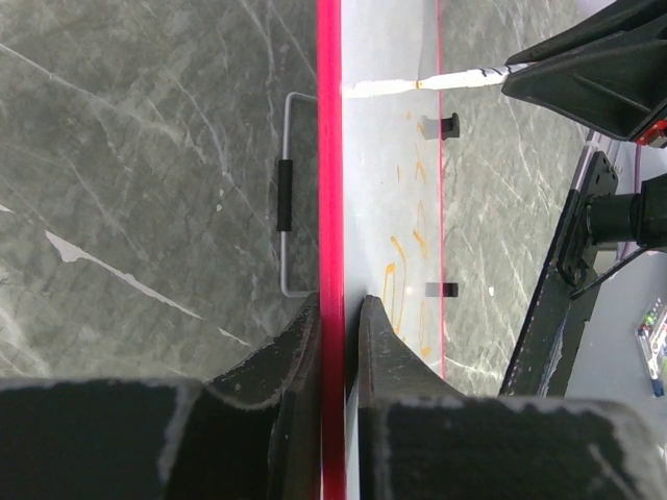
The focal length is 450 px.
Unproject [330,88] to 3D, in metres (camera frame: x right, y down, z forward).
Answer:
(0.000, -0.045, 0.126)

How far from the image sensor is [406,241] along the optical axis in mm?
242

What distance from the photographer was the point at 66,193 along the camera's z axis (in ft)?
0.861

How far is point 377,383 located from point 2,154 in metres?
0.259

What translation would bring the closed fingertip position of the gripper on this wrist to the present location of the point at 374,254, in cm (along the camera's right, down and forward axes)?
(1.2, -1.6, 3.0)

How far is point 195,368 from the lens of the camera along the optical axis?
30.1 centimetres

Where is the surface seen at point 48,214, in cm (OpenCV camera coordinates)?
(-15.6, -2.0, 25.8)

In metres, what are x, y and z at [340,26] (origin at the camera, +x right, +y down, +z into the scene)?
(0.002, -0.064, 0.128)

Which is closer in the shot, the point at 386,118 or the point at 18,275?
the point at 386,118

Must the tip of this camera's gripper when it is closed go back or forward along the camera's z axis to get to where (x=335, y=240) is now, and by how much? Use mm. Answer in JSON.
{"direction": "back", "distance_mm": 24}

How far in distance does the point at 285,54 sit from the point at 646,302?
69.5 centimetres

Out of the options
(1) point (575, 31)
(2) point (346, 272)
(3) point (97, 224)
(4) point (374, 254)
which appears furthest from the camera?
(3) point (97, 224)

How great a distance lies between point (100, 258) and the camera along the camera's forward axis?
0.271 m

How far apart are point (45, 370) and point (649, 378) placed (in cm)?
82.9

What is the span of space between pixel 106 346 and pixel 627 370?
2.342 feet

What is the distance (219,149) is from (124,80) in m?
0.067

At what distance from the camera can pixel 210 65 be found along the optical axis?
308 mm

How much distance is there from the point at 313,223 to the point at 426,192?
92 mm

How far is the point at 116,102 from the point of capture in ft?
0.909

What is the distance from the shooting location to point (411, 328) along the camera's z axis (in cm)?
25.8

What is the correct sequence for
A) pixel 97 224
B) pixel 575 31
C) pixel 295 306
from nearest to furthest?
pixel 575 31 → pixel 97 224 → pixel 295 306

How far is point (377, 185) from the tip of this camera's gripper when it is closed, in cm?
6.0

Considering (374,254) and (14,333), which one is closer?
(374,254)

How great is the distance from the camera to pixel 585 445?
0.030m

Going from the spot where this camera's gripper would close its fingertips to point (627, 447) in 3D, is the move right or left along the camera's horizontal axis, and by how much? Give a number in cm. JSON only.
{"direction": "right", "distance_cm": 1.6}

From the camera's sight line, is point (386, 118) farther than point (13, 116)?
No

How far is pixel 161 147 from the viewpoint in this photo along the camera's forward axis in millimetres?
291
